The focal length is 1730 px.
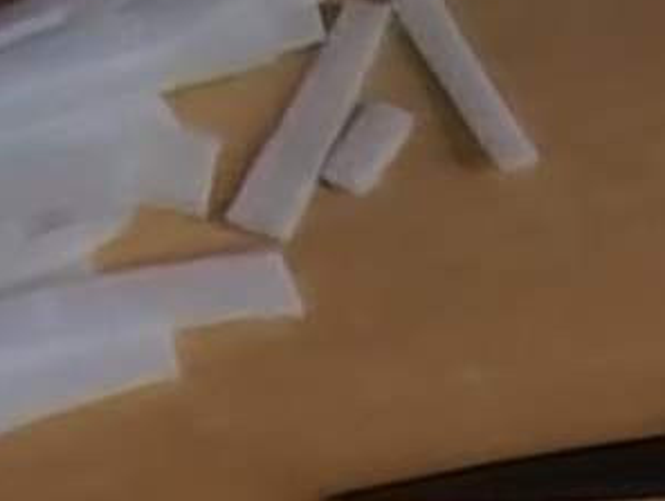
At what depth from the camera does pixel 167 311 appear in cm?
50.8

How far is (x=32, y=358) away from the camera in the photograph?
494mm

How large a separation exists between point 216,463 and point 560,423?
95mm

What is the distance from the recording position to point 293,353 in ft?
1.636

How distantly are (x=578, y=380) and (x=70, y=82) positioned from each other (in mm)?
180

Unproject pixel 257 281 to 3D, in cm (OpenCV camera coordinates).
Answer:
(-2.2, 0.9, 51.6)

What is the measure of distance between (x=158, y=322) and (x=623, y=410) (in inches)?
5.38

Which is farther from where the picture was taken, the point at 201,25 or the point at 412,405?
the point at 201,25

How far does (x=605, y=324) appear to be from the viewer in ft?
1.610

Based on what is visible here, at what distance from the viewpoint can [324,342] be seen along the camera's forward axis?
500 millimetres

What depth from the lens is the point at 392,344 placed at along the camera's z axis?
497 mm

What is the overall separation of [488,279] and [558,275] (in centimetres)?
2.0

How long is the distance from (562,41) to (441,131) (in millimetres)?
55

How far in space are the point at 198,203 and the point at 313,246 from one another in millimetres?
37

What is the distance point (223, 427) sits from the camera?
0.486m

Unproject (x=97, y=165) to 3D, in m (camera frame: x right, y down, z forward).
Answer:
(-0.070, -0.025, 0.524)

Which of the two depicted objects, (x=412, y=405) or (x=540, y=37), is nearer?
(x=412, y=405)

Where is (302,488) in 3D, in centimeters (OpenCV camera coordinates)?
(-0.8, 6.5, 46.9)

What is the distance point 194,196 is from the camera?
51.7 cm

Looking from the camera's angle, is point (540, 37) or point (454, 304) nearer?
point (454, 304)

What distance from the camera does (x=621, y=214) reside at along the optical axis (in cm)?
51.4
